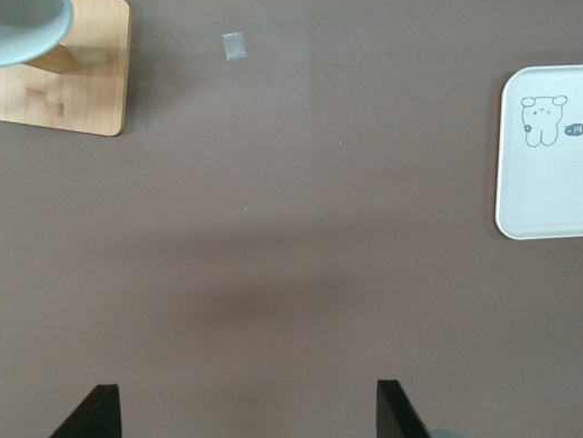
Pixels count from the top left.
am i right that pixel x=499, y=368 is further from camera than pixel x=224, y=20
yes
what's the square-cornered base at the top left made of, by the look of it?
light wood, maybe bamboo
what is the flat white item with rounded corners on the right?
It's a shallow white tray, only partly in view.
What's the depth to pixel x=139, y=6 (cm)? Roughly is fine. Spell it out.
fifty-one centimetres
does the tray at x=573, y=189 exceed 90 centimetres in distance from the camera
no
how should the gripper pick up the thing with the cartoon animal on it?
Grip it by its raised rim and keep it level as you lift.
